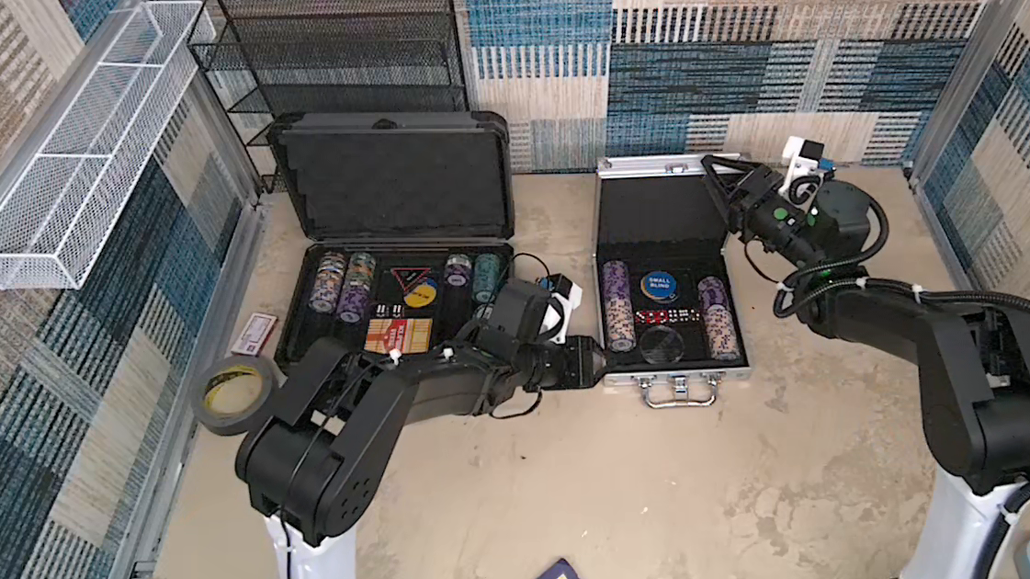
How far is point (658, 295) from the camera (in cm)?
105.8
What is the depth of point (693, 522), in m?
0.859
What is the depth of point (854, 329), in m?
0.714
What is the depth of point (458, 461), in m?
0.913
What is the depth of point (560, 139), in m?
1.207
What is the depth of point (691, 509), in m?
0.871
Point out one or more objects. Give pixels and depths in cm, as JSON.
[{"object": "large black poker case", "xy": [400, 221], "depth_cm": 106.9}, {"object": "black wire shelf rack", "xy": [265, 57], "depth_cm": 107.6}, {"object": "small pink card packet", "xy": [256, 330], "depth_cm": 103.2}, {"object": "blue round dealer button", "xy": [662, 287], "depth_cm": 106.0}, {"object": "multicolour poker chip row", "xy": [342, 279], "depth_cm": 104.9}, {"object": "red triangle card", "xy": [408, 277], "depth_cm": 107.5}]
